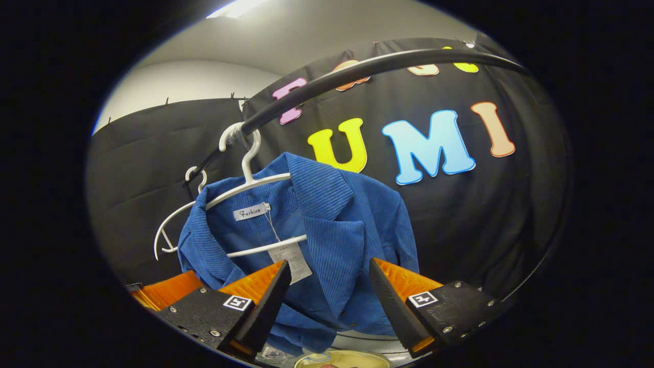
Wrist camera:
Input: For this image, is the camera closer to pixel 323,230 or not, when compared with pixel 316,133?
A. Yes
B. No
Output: A
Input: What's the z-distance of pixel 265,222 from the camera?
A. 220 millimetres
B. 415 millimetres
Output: A
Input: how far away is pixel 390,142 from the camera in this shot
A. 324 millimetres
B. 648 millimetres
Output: B
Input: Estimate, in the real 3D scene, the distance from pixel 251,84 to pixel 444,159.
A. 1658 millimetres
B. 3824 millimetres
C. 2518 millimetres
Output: C
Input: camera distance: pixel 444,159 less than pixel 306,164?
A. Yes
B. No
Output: B
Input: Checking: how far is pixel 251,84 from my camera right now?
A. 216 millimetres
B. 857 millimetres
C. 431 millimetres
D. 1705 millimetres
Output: D
